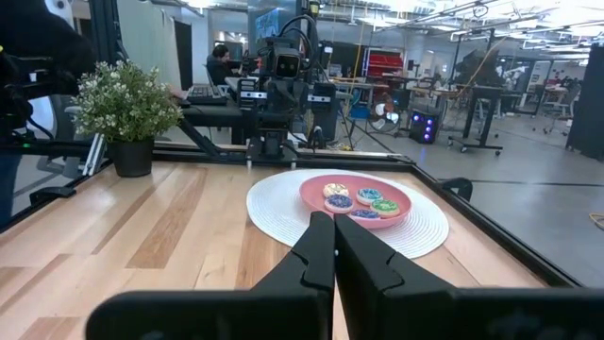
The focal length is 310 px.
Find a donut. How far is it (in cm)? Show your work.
Pixel: (338, 202)
Edge pixels: (325, 204), (352, 204)
Span in the image = 352 - 325 = 27 px
True span ~ 4.9 cm
Depth = focal length * true span / span in the image = 310 * 4.9 / 27 = 56.3 cm
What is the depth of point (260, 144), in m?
0.78
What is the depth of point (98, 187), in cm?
56.1
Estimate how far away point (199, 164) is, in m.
0.72
